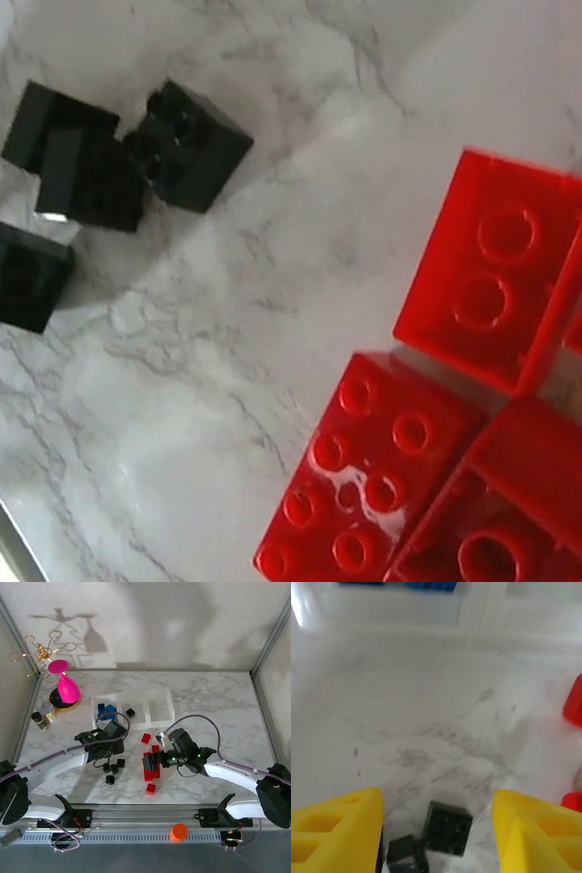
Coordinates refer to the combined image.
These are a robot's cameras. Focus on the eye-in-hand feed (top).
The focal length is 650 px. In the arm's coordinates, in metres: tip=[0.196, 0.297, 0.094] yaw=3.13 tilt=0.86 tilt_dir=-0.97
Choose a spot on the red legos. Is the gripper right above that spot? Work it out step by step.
Red legos: pixel (506, 265)
Spot straight below the gripper: (446, 448)
Error right in the picture ≈ 0.017 m
Error up in the picture ≈ 0.039 m
Picture right, in the arm's axes = (cos(yaw), sin(yaw)) = (cos(3.13), sin(3.13)) = (-1.000, 0.012)
Picture up, in the arm's axes = (-sin(yaw), cos(yaw)) = (-0.012, -1.000)
Move = error right × picture right + error up × picture up = 0.017 × (-1.000, 0.012) + 0.039 × (-0.012, -1.000) = (-0.017, -0.039) m
Goal = tip + move = (0.196, 0.297) + (-0.017, -0.039) = (0.179, 0.258) m
Length of the move = √((-0.017)² + (-0.039)²) = 0.043 m
Lined up (within 0.02 m)? 0.043 ≥ 0.02, so no
